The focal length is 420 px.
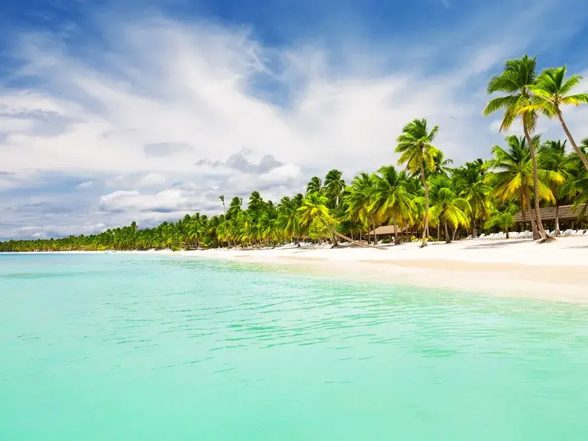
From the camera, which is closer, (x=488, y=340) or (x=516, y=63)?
(x=488, y=340)

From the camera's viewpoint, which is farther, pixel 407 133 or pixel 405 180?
pixel 405 180

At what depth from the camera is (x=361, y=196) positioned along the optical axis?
5136cm

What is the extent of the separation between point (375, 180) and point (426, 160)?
7.83 meters

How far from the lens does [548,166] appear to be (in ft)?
158

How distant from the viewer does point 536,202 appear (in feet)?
101

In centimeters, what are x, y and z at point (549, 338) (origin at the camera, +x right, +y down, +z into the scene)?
(473, 219, 791)

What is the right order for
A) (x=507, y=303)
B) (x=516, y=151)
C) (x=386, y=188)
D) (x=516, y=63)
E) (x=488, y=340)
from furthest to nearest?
(x=386, y=188) > (x=516, y=151) > (x=516, y=63) > (x=507, y=303) > (x=488, y=340)

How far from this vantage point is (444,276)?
20036 mm

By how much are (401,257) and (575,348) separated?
27849mm

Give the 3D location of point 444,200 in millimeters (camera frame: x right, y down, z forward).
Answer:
(16088, -2115, 45405)

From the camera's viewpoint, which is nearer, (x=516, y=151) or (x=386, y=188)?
(x=516, y=151)

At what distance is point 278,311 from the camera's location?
1225cm

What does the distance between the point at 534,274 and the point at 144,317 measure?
16.6 metres

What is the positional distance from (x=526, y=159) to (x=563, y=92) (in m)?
12.3

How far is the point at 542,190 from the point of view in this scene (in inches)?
1422

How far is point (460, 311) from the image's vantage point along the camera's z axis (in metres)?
10.9

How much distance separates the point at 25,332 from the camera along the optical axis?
10.4 meters

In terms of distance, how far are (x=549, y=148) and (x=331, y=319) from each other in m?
52.4

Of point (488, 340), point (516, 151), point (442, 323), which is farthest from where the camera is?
point (516, 151)

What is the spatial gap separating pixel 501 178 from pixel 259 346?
3519cm

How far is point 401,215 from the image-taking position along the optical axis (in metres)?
47.4

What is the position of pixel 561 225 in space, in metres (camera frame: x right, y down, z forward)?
(36.92, 0.74, 59.20)
